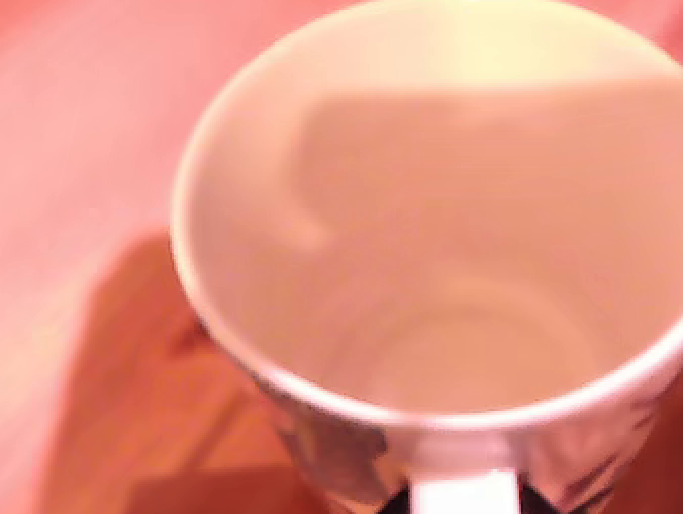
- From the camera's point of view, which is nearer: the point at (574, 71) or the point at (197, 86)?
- the point at (574, 71)
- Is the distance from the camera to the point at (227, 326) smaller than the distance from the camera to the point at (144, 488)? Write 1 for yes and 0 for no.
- 1
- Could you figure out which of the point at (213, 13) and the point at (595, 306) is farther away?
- the point at (213, 13)
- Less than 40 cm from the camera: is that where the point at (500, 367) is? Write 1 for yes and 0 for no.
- 1
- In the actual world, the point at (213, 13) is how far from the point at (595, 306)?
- 16 cm
